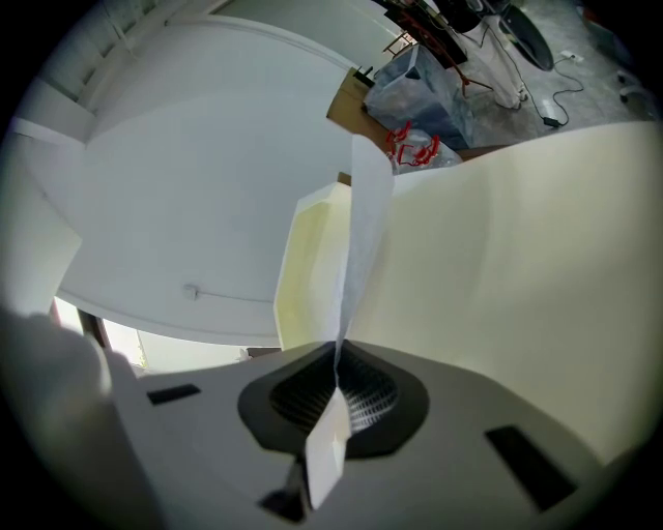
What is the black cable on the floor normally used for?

Carrying electrical power

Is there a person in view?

No, nobody is visible.

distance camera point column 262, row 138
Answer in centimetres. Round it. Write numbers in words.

seventy-six centimetres

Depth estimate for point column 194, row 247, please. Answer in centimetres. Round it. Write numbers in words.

seventy-five centimetres

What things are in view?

A dark gripper holding a thin white sheet, pale panels, a cardboard box, a plastic bag with red items, and cables on a grey floor.

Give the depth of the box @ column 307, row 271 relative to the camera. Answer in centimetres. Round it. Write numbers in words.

thirty-nine centimetres

